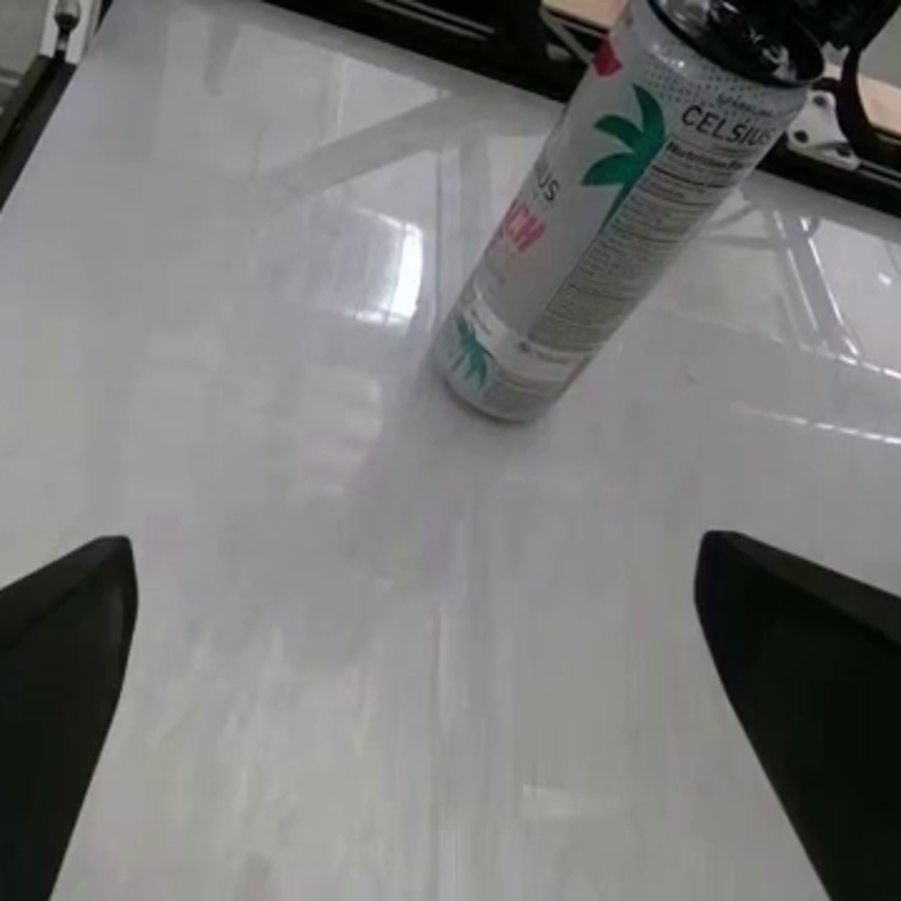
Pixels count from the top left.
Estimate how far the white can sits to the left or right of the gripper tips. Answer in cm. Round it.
7 cm right
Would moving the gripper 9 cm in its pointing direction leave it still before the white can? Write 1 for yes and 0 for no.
1
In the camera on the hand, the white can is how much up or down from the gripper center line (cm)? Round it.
4 cm up
